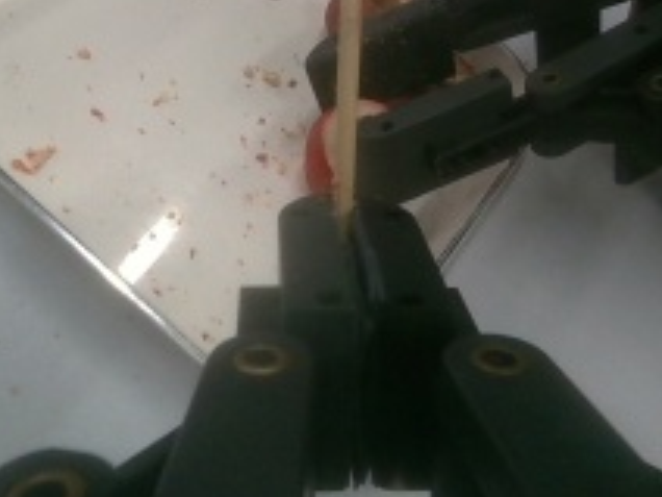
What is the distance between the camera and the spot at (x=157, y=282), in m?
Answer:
0.158 m
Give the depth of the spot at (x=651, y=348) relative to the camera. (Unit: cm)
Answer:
21.0 cm
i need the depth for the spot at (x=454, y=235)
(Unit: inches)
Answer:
7.2 in
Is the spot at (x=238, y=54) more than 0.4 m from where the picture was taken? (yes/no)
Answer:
No
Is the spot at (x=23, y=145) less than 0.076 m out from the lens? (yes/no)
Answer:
No
